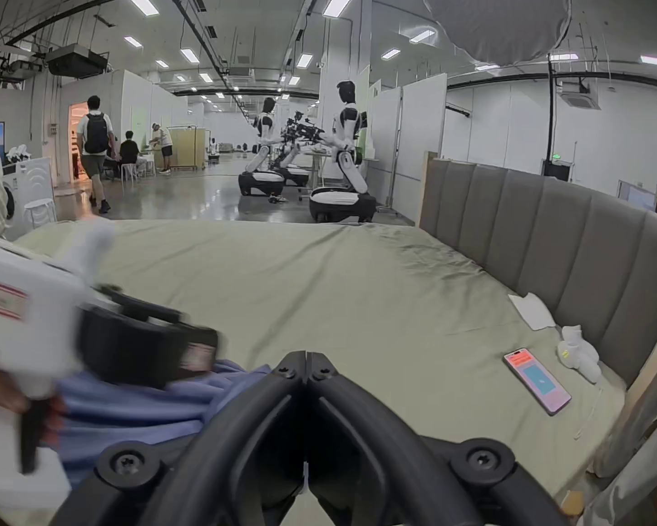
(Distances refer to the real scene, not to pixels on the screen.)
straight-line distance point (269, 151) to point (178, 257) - 3.58 metres
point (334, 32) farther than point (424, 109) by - 2.09 metres
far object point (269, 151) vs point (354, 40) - Point (354, 40)
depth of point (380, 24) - 5.17 metres
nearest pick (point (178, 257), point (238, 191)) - Point (178, 257)
